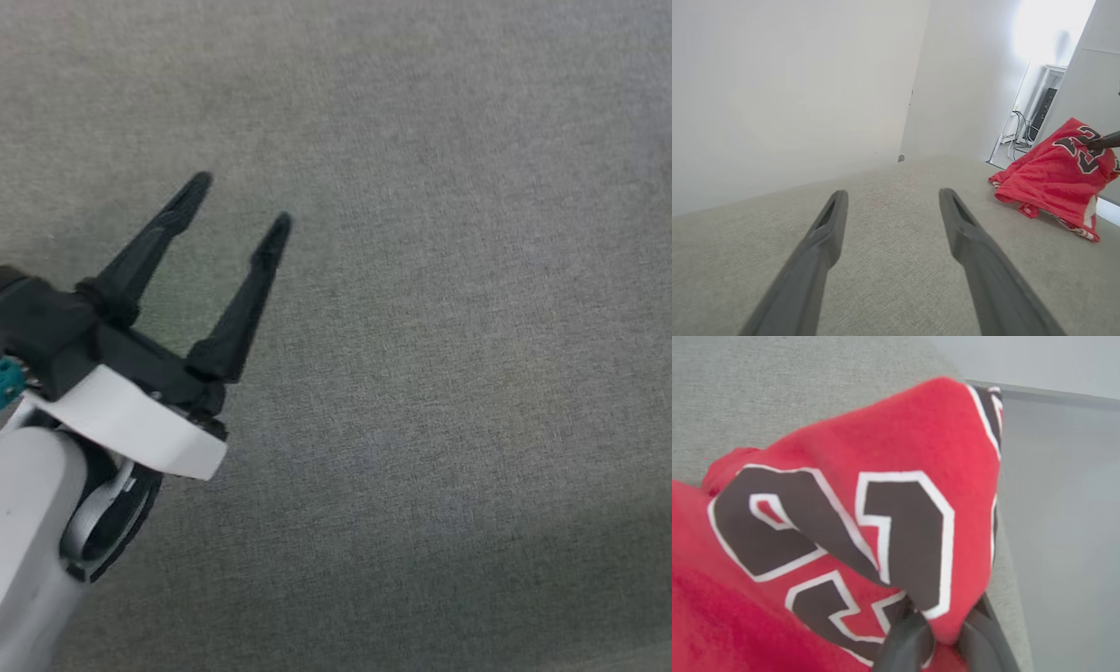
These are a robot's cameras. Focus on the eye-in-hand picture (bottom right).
What's the camera's distance to the spot at pixel (724, 378)? No need to be exact.
=> It's roughly 292 mm from the lens.
I need the actual distance from the spot at pixel (836, 375) to the spot at pixel (796, 383), not the on-screen one. No need to be exact.
=> Around 42 mm, point to point.
Tell me the distance between the spot at pixel (724, 378) and the spot at pixel (759, 408). No need to be exact.
=> Straight line: 47 mm.
If I'm looking through this camera, how far away is the spot at pixel (836, 375)? No need to be exact.
=> Approximately 272 mm.
what depth is the spot at pixel (796, 383) at
No need to be exact.
=> I'd say 289 mm.
